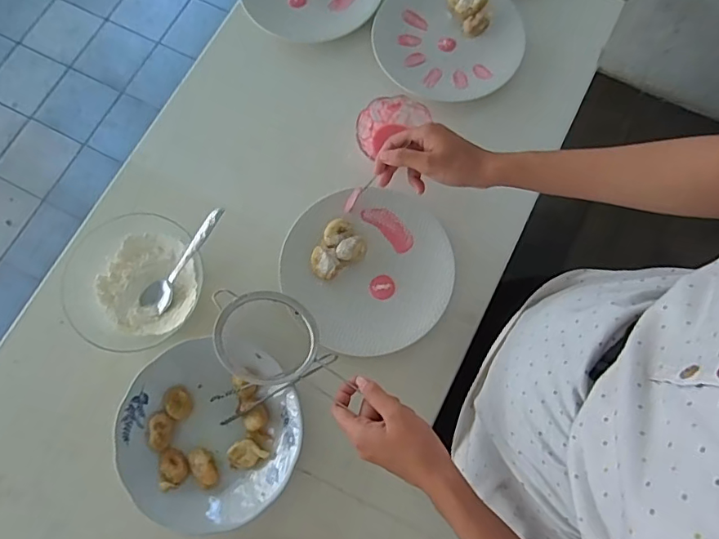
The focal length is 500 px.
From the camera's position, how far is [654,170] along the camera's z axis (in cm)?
42.3

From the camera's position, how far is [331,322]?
0.58 metres

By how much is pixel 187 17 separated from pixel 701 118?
5.246ft

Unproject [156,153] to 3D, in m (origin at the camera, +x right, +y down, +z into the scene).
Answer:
(-0.267, -0.152, 0.656)

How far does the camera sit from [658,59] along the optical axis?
137.0 centimetres

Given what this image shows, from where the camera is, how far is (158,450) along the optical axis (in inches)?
21.28

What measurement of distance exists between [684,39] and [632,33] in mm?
125

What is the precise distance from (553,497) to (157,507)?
0.39m

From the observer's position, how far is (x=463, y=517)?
1.235 ft

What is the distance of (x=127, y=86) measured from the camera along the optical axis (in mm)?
1556

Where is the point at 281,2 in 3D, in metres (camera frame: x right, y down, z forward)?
(-0.111, -0.380, 0.709)

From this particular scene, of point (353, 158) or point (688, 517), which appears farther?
point (353, 158)

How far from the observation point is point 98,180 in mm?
1499

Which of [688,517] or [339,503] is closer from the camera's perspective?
[688,517]

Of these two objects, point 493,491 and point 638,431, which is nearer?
point 638,431

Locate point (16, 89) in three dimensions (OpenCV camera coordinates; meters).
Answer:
(-1.062, -0.558, 1.546)

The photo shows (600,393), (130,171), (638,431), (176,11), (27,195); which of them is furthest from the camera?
(176,11)

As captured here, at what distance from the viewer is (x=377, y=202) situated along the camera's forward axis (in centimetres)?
62.3

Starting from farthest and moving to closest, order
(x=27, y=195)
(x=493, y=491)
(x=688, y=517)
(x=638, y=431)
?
(x=27, y=195), (x=493, y=491), (x=638, y=431), (x=688, y=517)

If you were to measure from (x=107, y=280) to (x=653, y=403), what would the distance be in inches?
22.48

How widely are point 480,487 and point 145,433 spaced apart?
1.165 ft

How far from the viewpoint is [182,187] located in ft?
2.19

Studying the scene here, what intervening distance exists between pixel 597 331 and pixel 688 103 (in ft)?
4.66
